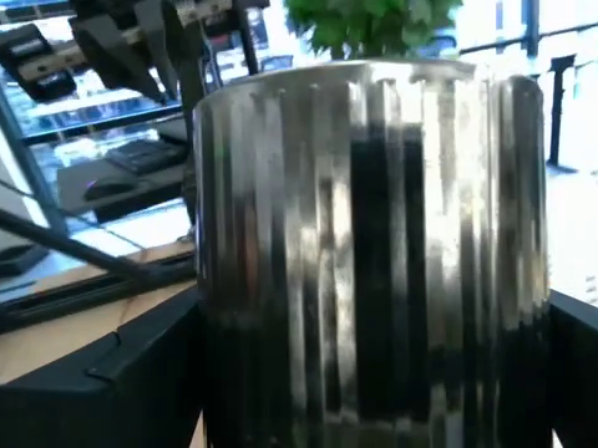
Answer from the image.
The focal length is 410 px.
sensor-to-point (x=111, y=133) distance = 333.6 cm
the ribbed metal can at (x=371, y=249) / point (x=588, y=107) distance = 522.5 cm
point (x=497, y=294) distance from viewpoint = 6.5 cm
